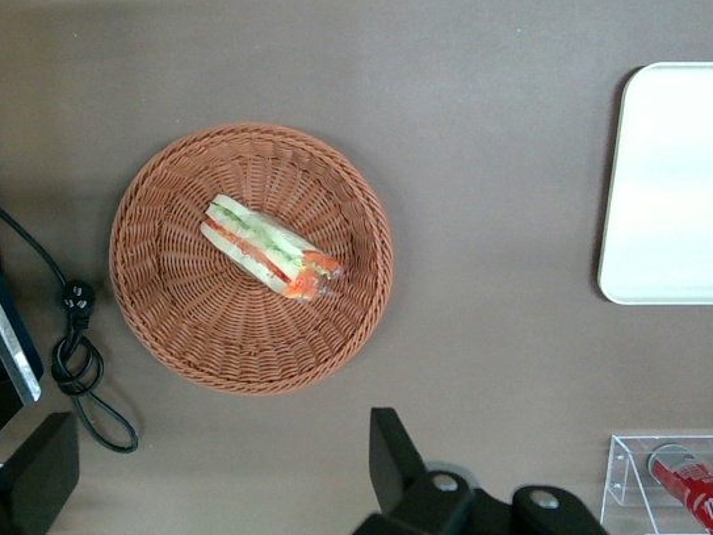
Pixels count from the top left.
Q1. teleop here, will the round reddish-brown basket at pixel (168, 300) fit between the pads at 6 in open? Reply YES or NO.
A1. NO.

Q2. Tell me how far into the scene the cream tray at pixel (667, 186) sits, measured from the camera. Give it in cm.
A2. I'd say 55.4 cm.

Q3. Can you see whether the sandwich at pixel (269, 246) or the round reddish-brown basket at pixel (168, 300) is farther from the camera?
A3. The round reddish-brown basket.

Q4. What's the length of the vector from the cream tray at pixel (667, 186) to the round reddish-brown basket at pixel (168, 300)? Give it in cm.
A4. Roughly 56.4 cm in a straight line.

